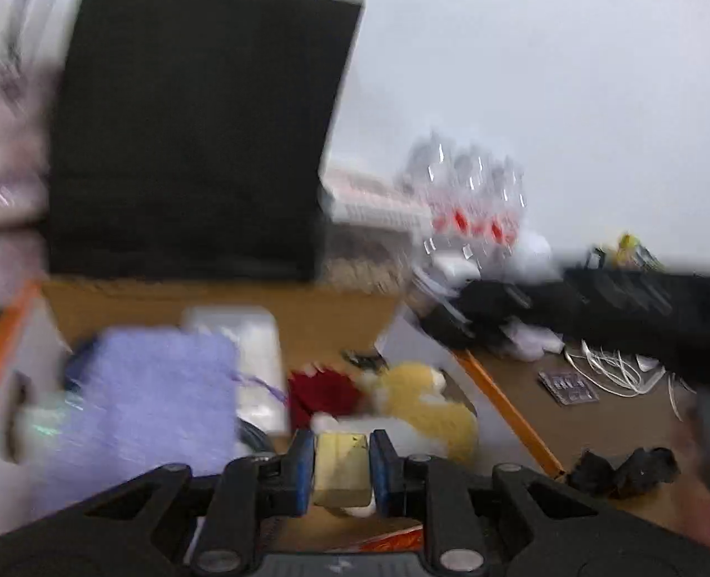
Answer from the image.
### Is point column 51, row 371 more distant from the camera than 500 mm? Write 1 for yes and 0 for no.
0

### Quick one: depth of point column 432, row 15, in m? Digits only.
0.415

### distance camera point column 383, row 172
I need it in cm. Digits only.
50.0

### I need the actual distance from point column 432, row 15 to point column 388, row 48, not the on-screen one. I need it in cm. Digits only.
7.4

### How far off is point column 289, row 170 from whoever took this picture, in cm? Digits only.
35.0

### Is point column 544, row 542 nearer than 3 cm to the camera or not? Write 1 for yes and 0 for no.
0

